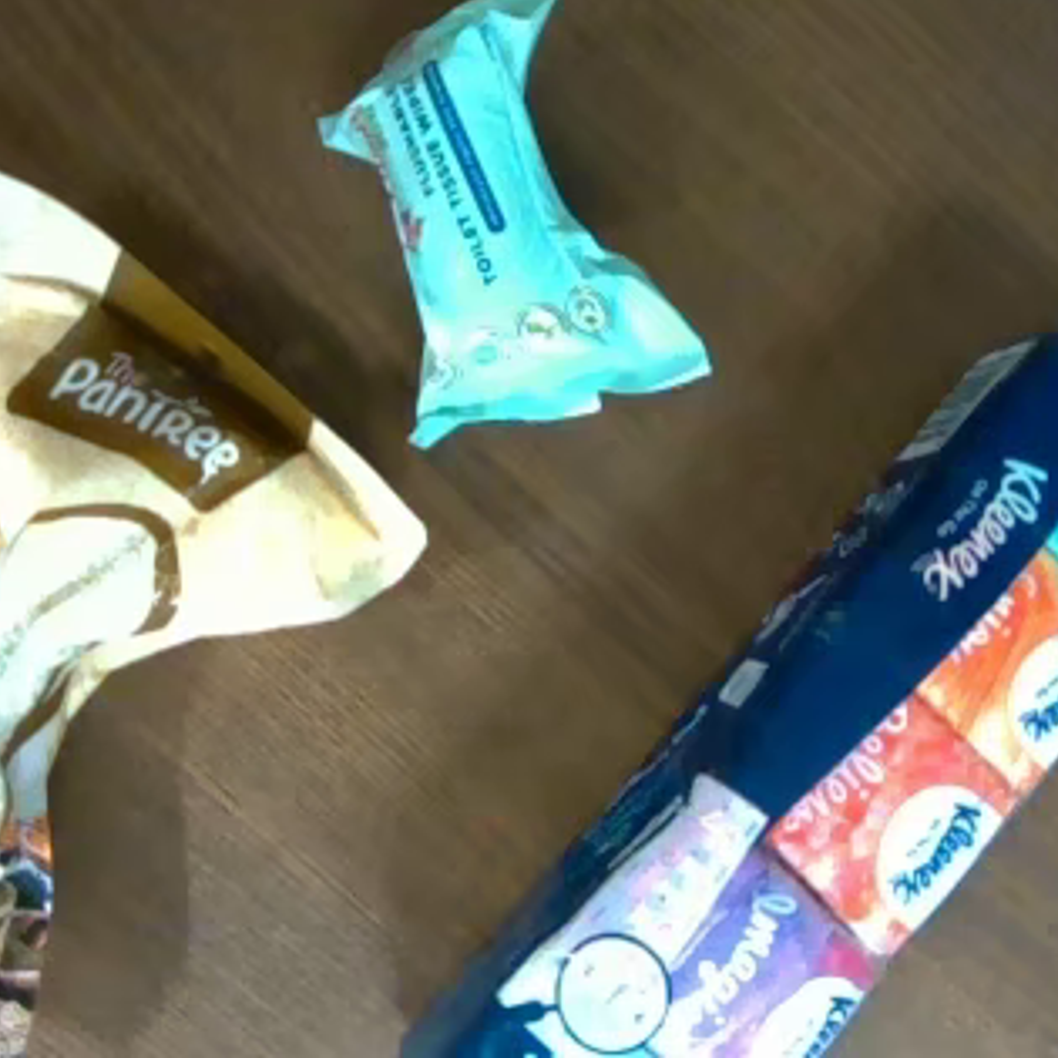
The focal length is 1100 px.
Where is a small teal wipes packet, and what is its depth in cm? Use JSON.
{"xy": [552, 330], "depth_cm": 28.2}
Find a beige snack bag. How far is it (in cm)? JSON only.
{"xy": [172, 518], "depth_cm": 27.1}
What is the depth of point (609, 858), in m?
0.279
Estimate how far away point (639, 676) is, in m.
0.324
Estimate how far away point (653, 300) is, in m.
0.283
